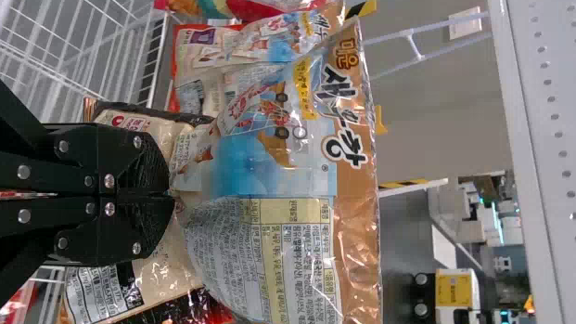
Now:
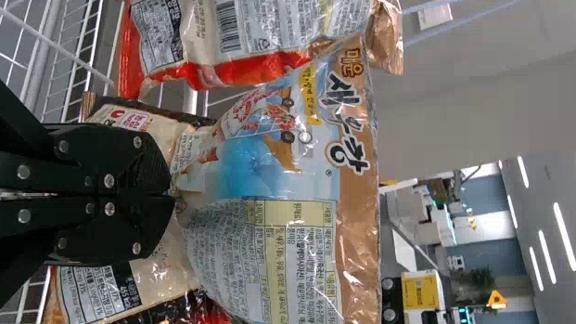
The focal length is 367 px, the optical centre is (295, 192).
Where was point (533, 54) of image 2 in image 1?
hidden
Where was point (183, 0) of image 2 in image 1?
[203, 88]
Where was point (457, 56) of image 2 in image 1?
[484, 66]
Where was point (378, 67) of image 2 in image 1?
hidden
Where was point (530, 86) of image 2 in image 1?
hidden
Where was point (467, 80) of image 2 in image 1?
[492, 90]
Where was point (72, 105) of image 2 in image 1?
hidden
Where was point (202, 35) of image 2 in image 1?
[213, 112]
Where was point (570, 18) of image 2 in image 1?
out of view
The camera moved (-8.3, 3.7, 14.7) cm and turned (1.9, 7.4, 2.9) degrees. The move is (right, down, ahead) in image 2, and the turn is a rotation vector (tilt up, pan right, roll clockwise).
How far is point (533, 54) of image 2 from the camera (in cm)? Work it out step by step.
In image 1: hidden, so can't triangulate
Depth by eye ≈ 123.0 cm
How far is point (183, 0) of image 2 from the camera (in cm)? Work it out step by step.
In image 1: (203, 88)
Lens distortion: small
Without the rotation = (203, 88) rotated by (-1.9, -7.4, -2.9) degrees = (147, 103)
Parallax in y = 103 − 0 = 103 px
Pixels from centre = 103 − 192 = -89 px
Depth = (focal length × move down − pixels from centre × move ahead) ÷ parallax = (367 × 3.7 − (-89) × 14.7) ÷ 103 = (1357.9 − (-1308.3)) ÷ 103 = 2666.2 ÷ 103 = 25.9 cm
